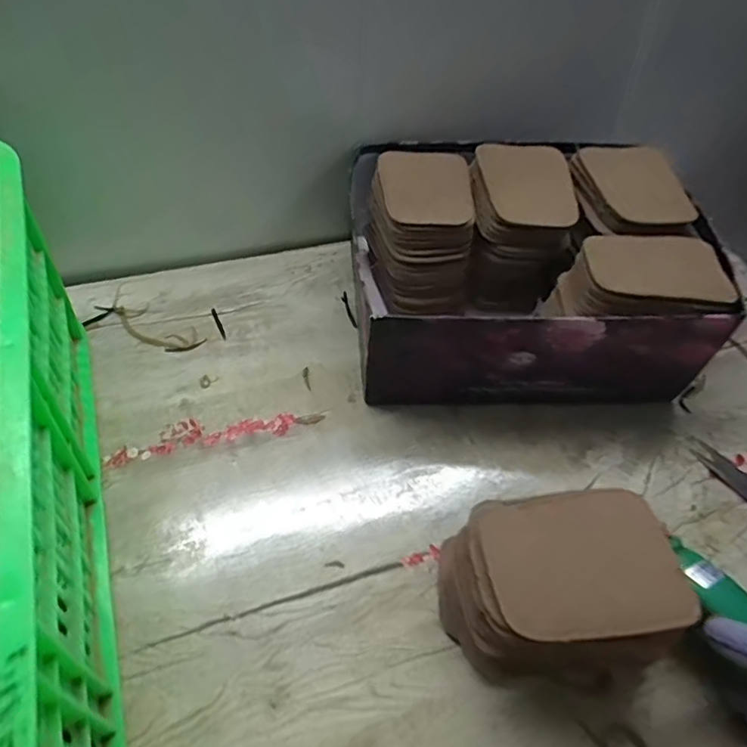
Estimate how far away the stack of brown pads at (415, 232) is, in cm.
59.1
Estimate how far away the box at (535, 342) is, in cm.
57.0
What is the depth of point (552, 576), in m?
0.345
